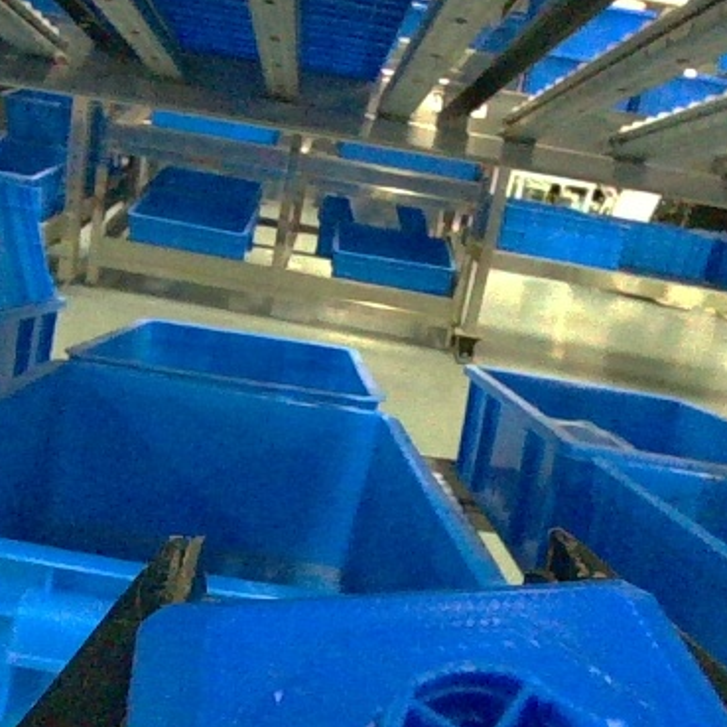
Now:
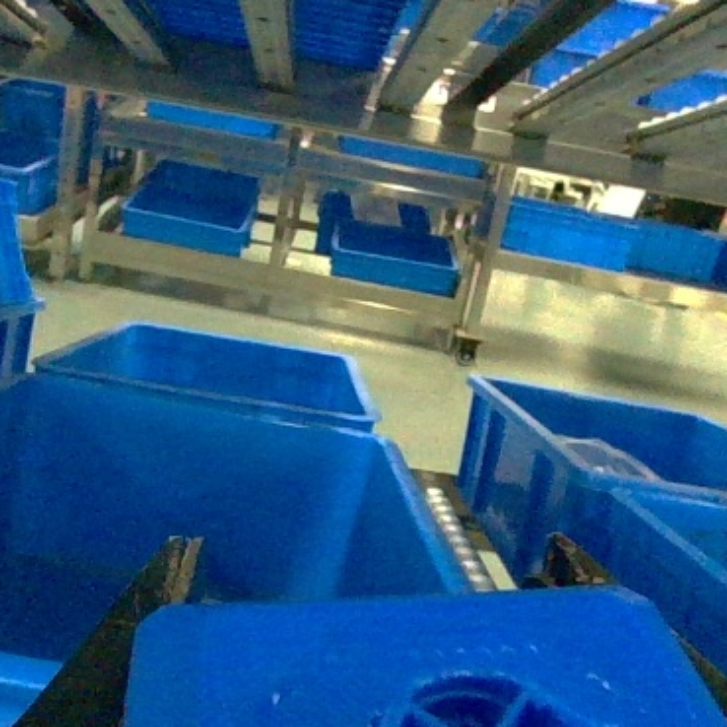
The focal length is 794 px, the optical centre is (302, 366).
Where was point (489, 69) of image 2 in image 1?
[482, 77]
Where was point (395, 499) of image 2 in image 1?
[401, 468]
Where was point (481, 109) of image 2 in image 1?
[474, 115]
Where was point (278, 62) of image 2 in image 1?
[286, 75]
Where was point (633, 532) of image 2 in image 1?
[612, 494]
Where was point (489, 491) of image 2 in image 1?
[486, 475]
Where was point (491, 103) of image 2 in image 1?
[483, 110]
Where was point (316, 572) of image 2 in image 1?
[327, 538]
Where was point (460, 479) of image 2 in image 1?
[458, 465]
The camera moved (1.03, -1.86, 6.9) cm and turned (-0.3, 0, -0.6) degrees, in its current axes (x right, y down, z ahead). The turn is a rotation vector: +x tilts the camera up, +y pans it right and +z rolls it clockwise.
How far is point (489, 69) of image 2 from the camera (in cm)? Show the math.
In image 1: (482, 77)
Lens distortion: small
With the camera's turn undone = (482, 77) rotated by (0.3, 0, 0.6) degrees = (485, 74)
Parallax in y = 74 - 69 = 5 px, too small to triangulate
Depth ≈ 78.0 cm
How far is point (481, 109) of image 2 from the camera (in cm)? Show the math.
In image 1: (474, 115)
Lens distortion: small
With the camera's turn undone = (474, 115) rotated by (0.3, 0, 0.6) degrees = (477, 112)
Parallax in x = 477 - 481 = -4 px, too small to triangulate
Depth ≈ 96.5 cm
